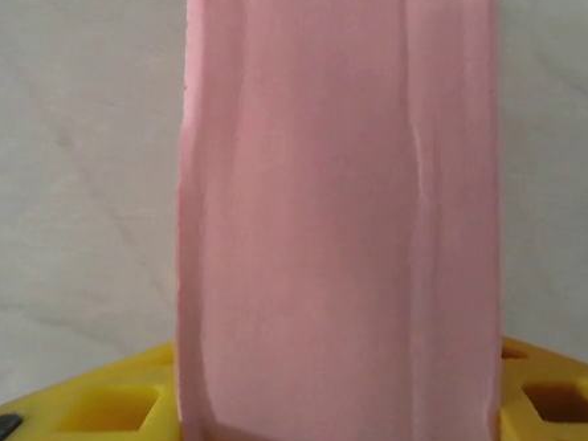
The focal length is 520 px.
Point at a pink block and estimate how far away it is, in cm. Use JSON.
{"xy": [341, 341], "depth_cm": 6.4}
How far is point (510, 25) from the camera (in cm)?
20.3
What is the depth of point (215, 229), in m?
0.064
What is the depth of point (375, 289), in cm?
6.5
